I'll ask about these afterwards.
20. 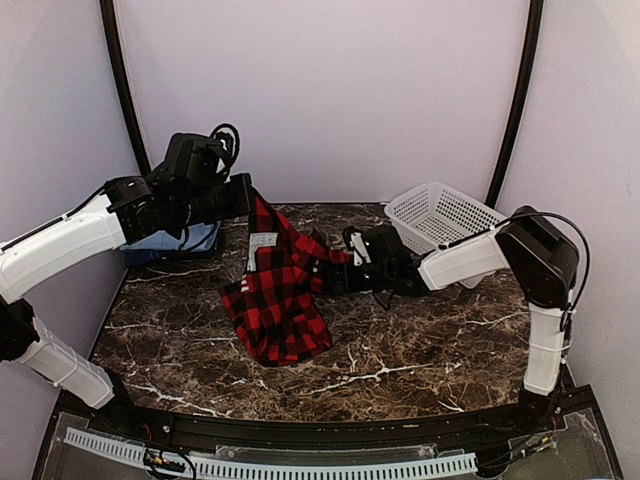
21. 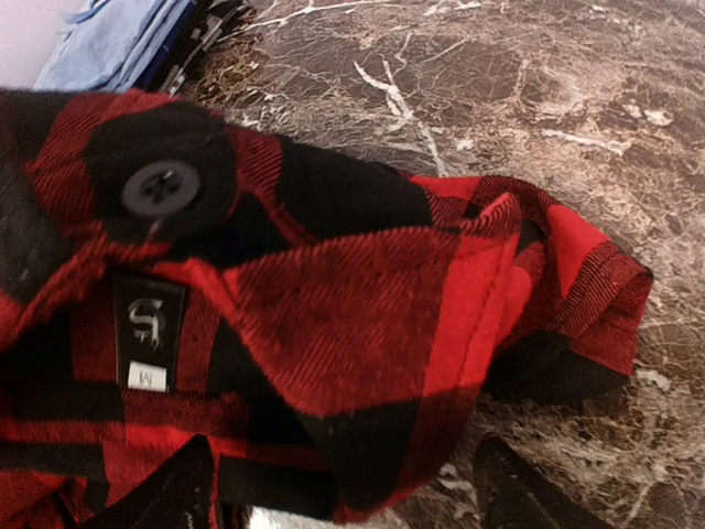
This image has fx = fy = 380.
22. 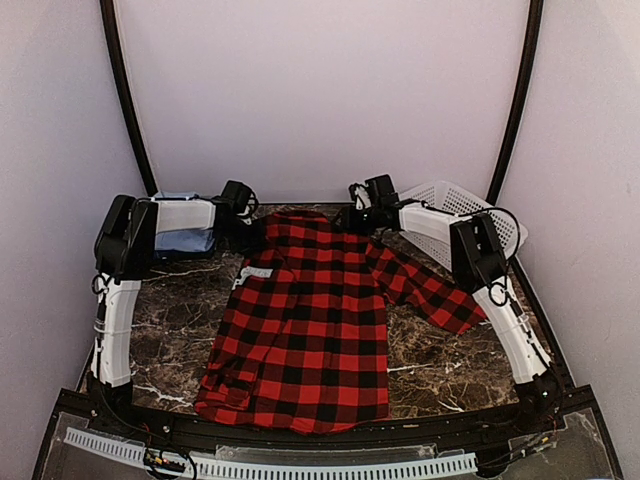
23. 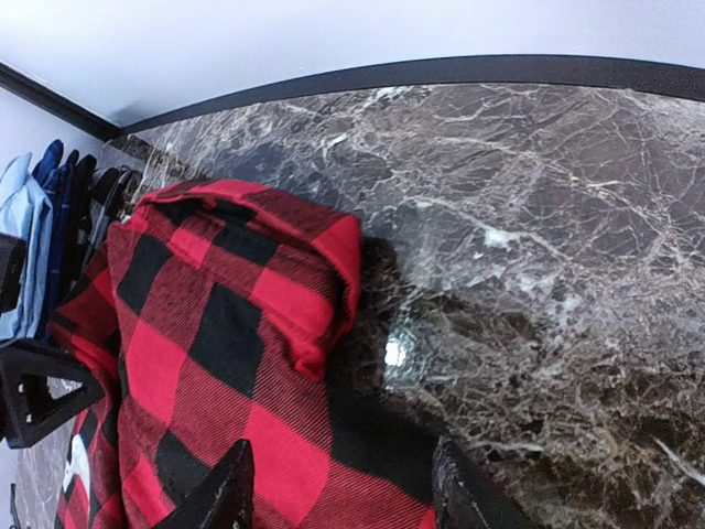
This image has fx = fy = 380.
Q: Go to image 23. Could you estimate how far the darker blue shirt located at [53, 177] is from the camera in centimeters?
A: Roughly 28.8 centimetres
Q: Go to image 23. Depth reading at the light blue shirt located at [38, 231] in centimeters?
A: Roughly 26.5 centimetres
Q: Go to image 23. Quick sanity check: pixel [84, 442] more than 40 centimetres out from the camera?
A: No
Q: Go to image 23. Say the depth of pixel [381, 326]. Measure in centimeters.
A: Roughly 13.2 centimetres
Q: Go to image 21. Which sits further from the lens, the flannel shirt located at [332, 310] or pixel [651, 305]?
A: Pixel [651, 305]
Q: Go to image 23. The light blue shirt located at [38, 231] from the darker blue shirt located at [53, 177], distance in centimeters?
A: Roughly 6.0 centimetres
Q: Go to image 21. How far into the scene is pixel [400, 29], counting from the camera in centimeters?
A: Roughly 23.6 centimetres
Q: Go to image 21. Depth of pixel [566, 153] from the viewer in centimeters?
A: Roughly 15.1 centimetres
